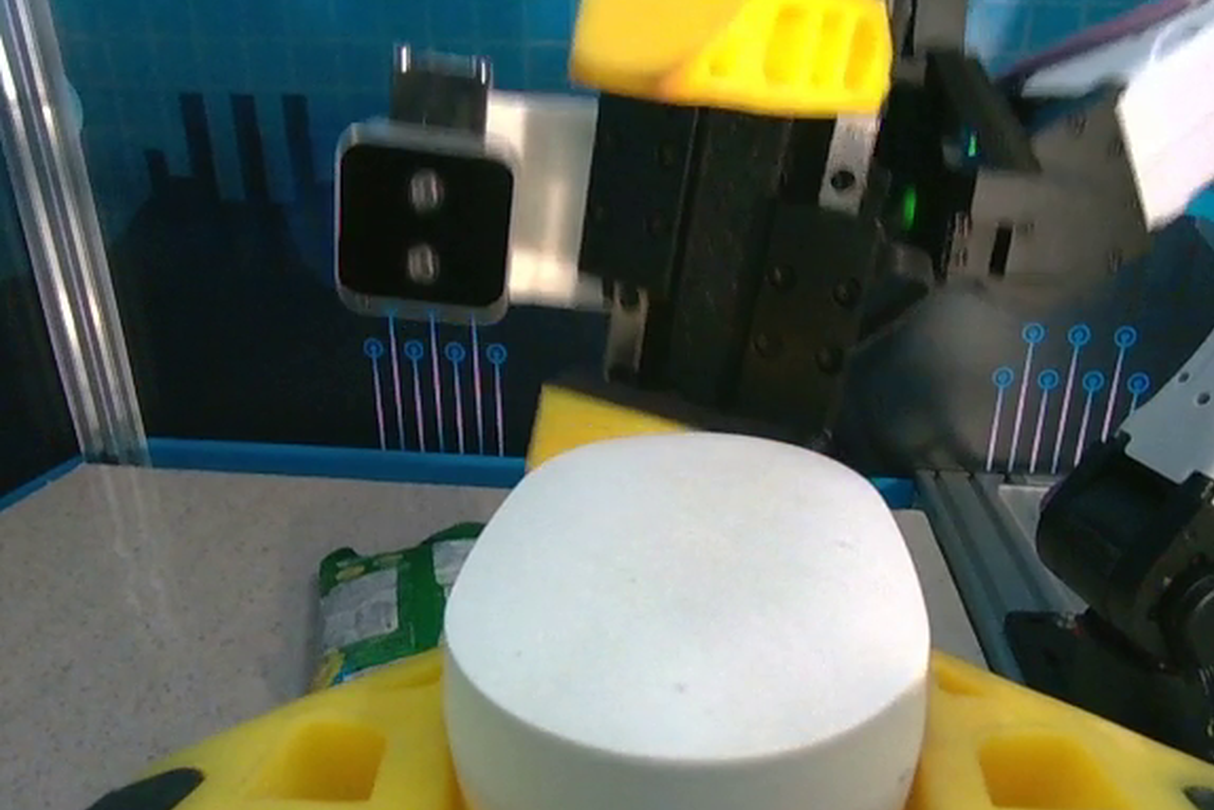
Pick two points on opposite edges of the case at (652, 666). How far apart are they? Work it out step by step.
True size ≈ 3.6 cm
Edge pixels: (445, 666), (929, 666)
Size in pixels = 929 - 445 = 484 px
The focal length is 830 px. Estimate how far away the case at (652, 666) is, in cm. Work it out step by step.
Distance = focal length × true size / size in pixels = 830 × 3.6 / 484 = 6.2 cm
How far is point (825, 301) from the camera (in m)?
0.183
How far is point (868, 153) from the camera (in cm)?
18.0
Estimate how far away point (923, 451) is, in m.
0.703
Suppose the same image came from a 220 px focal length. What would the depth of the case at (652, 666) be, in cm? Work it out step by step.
Distance = focal length × true size / size in pixels = 220 × 3.6 / 484 = 1.6 cm
